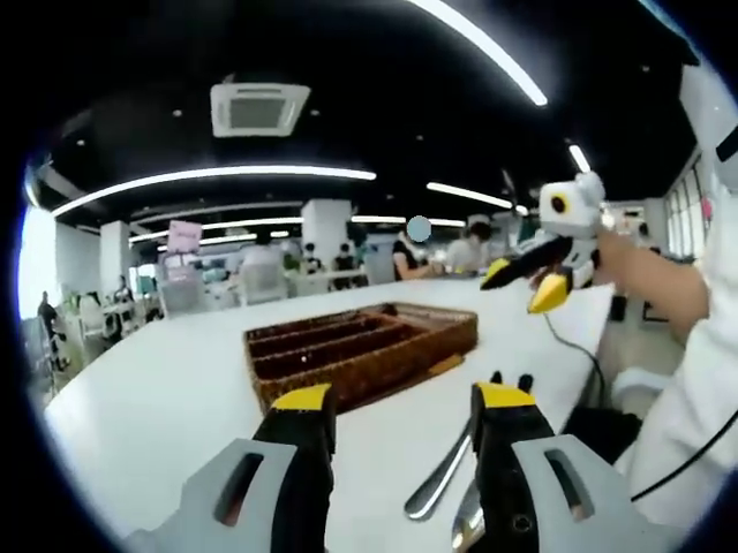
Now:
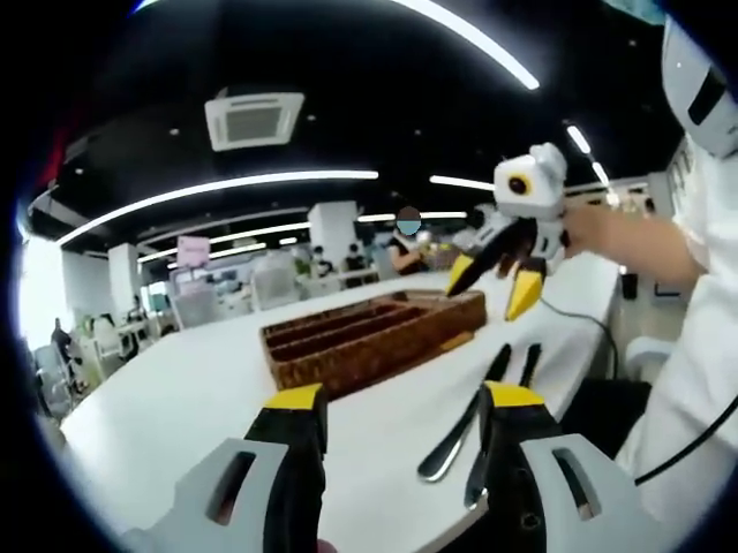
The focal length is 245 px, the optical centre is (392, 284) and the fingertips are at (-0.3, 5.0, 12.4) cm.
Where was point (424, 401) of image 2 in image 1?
[411, 430]
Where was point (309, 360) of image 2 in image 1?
[294, 380]
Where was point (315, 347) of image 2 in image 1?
[300, 363]
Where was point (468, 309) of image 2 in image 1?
[460, 331]
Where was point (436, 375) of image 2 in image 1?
[424, 401]
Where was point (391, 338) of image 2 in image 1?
[380, 360]
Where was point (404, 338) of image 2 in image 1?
[393, 360]
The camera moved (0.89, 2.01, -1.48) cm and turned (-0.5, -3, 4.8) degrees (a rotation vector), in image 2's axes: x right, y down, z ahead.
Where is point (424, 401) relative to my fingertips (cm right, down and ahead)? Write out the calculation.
Same point in image 1: (411, 430)
Lens distortion: too large to triangulate
Estimated depth: about 20.8 cm
Right of the camera: about 2.9 cm
Down from the camera: about 10.9 cm
From the fingertips = (right, down, depth) - fingertips = (2.9, 10.9, 20.8) - (-0.3, 5.0, 12.4) = (3.2, 5.9, 8.4) cm
Is that point where the fingertips would close? no
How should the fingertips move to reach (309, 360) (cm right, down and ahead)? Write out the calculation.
Same point in image 1: (294, 380)
Lens distortion: too large to triangulate
Estimated depth: about 22.6 cm
Right of the camera: about -8.3 cm
Down from the camera: about 7.6 cm
From the fingertips = (right, down, depth) - fingertips = (-8.3, 7.6, 22.6) - (-0.3, 5.0, 12.4) = (-8.0, 2.6, 10.2) cm
Is that point where the fingertips would close? no
